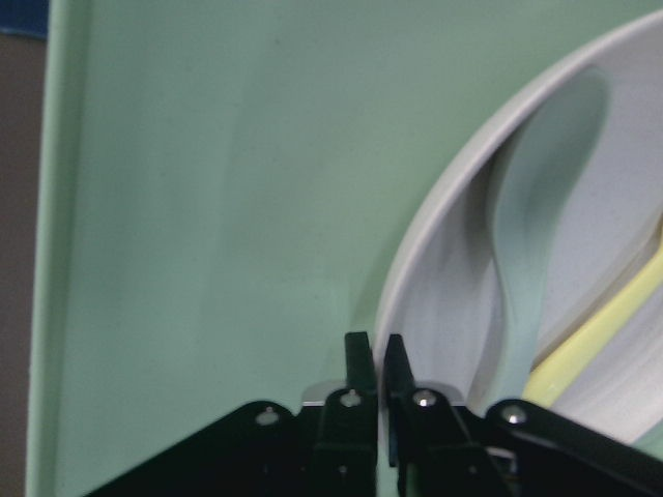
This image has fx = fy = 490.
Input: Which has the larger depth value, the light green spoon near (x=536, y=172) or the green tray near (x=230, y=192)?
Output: The light green spoon.
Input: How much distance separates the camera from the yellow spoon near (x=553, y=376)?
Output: 20.1 centimeters.
